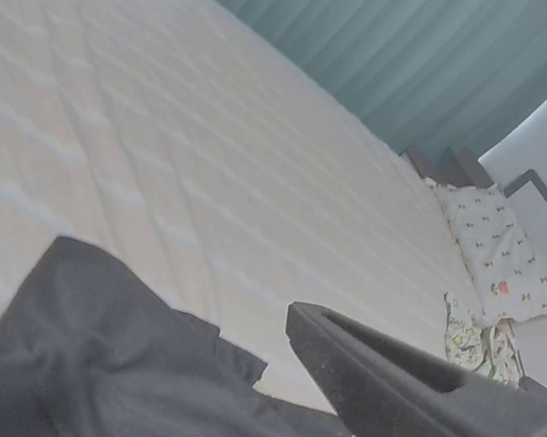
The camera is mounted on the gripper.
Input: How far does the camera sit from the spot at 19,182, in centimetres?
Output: 22.9
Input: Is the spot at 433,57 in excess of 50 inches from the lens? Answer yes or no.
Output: Yes.
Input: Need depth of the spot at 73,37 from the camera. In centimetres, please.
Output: 37.4
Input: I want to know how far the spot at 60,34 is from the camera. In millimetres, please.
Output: 355
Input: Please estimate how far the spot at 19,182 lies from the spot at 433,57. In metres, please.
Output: 1.843
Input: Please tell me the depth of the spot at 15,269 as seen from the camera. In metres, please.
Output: 0.201
